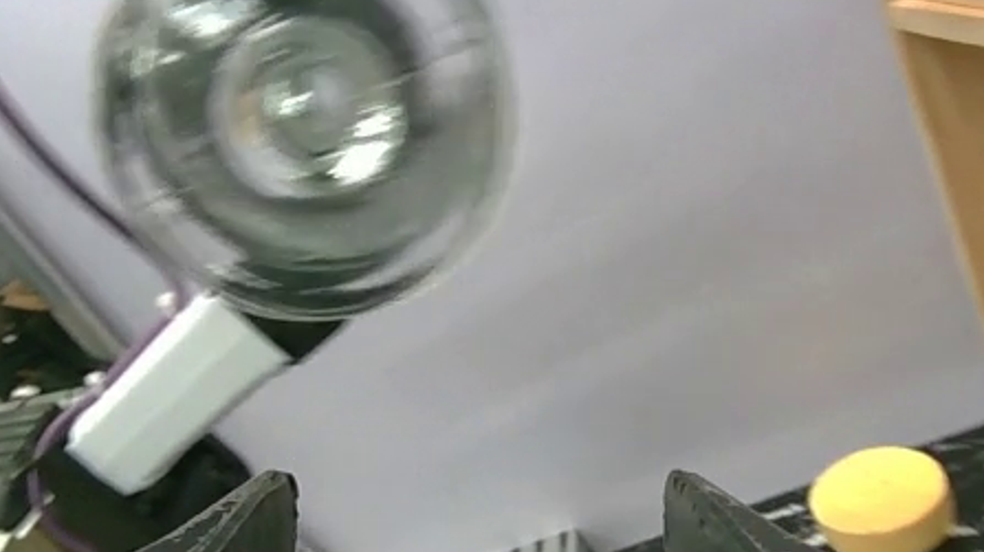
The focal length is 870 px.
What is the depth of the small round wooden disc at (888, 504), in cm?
66.7
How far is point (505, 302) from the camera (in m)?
0.803
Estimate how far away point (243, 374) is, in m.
0.440
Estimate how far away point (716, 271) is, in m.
0.765
